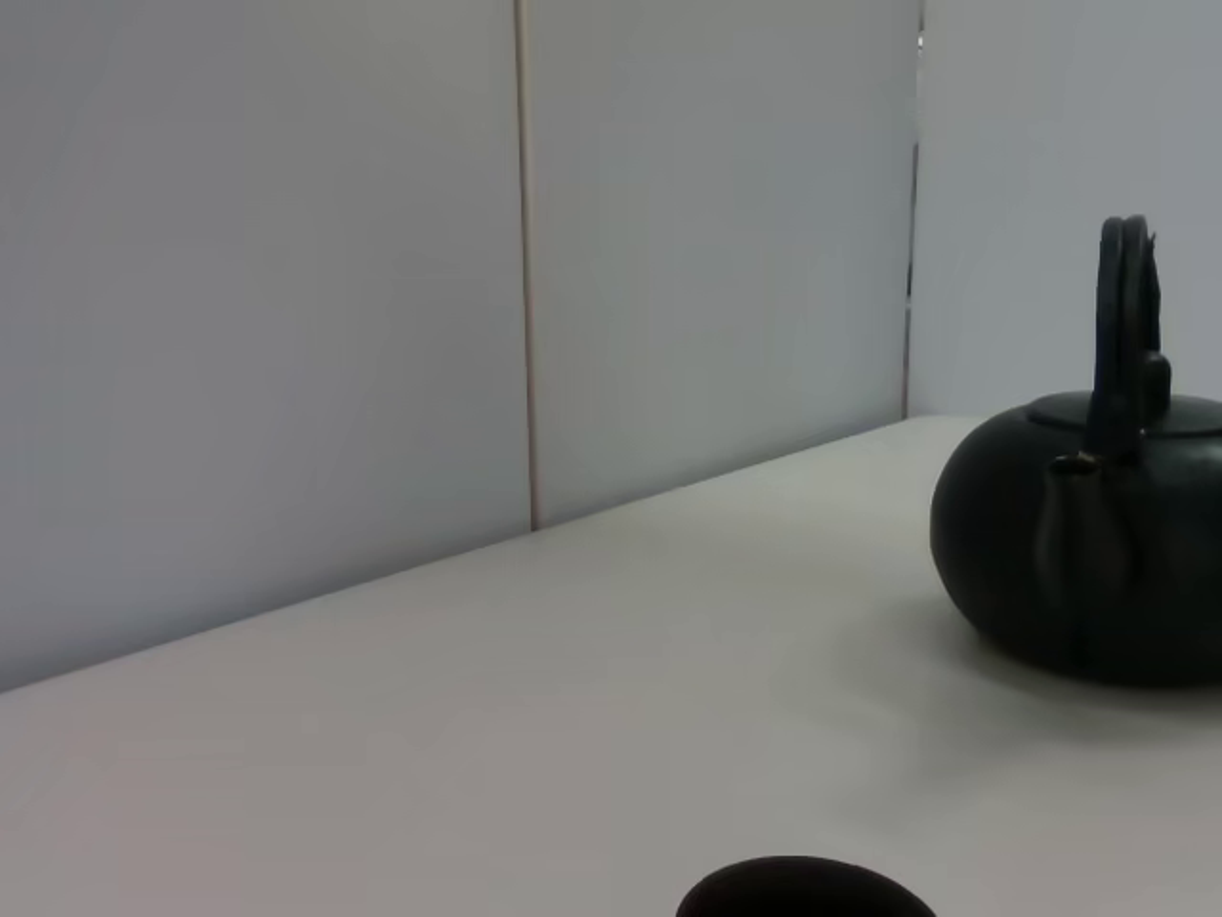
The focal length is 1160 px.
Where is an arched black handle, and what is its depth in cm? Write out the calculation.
Position in the image: (1131, 400)
Endpoints: (1123, 458), (1143, 220)
Size in pixels = √((1143 − 1123)² + (458 − 220)²) = 239 px
True size ≈ 8.0 cm
Depth = focal length × true size / size in pixels = 1160 × 8.0 / 239 = 38.8 cm
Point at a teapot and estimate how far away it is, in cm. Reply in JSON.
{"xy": [1075, 526], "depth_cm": 33.3}
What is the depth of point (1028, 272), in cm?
81.7
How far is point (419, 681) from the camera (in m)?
0.41
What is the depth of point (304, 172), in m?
0.48
